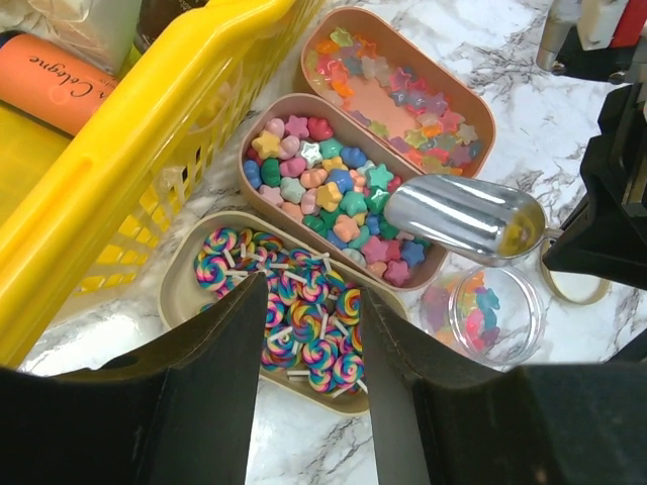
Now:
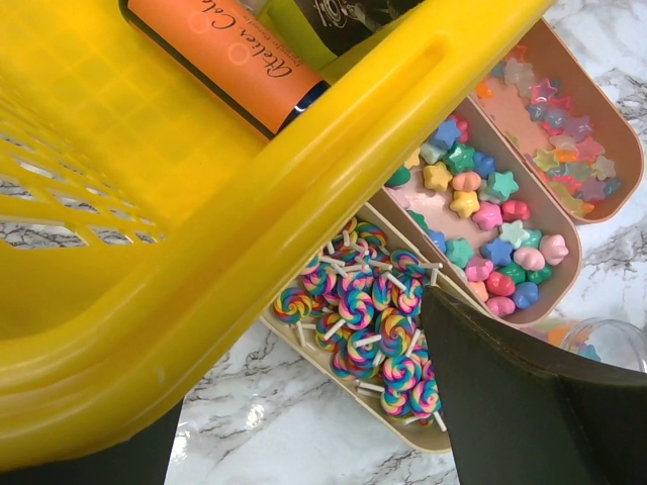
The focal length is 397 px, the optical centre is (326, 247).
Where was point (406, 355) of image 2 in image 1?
[320, 337]
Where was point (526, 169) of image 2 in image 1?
[393, 154]
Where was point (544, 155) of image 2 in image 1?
[413, 133]
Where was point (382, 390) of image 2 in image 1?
[308, 373]
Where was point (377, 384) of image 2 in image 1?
[303, 369]
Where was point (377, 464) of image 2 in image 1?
[323, 437]
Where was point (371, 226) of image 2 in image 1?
[265, 234]
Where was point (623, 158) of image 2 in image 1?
[479, 121]
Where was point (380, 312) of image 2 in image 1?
[289, 307]
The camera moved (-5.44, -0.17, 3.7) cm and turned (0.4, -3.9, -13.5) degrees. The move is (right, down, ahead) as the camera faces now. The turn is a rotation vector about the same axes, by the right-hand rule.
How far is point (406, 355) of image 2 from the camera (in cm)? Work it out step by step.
In image 1: (320, 337)
Lens distortion: small
Without the rotation = (320, 337) rotated by (-0.4, 3.9, 13.5) degrees = (326, 339)
Shift in x = 326 - 406 = -80 px
Pixels from centre = 326 - 326 = 0 px
Depth = (focal length × move right - pixels from centre × move ahead) / shift = (397 × (-5.44) - 0 × 3.7) / (-80) = (-2159.68 - 0) / (-80) = -2159.68 / (-80) = 27.0 cm
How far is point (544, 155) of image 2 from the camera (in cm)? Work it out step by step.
In image 1: (413, 133)
Lens distortion: small
Without the rotation = (413, 133) rotated by (-0.4, 3.9, 13.5) degrees = (466, 161)
Shift in x = 466 - 544 = -78 px
Pixels from centre = 466 - 326 = 140 px
Depth = (focal length × move right - pixels from centre × move ahead) / shift = (397 × (-5.44) - 140 × 3.7) / (-78) = (-2159.68 - 518) / (-78) = -2677.68 / (-78) = 34.3 cm
